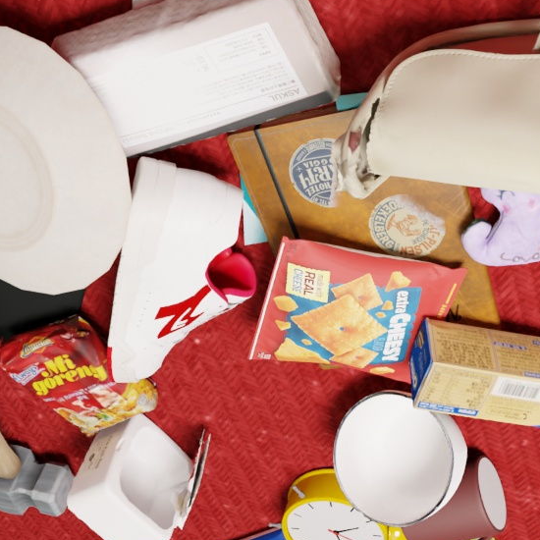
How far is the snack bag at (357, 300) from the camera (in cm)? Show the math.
Edge pixels: (267, 288), (445, 318)
Physical span ≈ 14.2 cm
Span in the image = sqrt((445 - 267)^2 + (318 - 288)^2) = 181 px
Focal length ≈ 900 px
Distance = focal length * physical span / span in the image = 900 * 14.2 / 181 = 70.6 cm
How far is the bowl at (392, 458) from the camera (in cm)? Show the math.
Edge pixels: (398, 391), (398, 527)
Physical span ≈ 11.8 cm
Span in the image = 527 - 391 = 136 px
Distance = focal length * physical span / span in the image = 900 * 11.8 / 136 = 78.1 cm
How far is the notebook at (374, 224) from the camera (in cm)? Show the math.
Edge pixels: (229, 137), (498, 324)
Physical span ≈ 25.6 cm
Span in the image = sqrt((498 - 229)^2 + (324 - 137)^2) = 328 px
Distance = focal length * physical span / span in the image = 900 * 25.6 / 328 = 70.2 cm
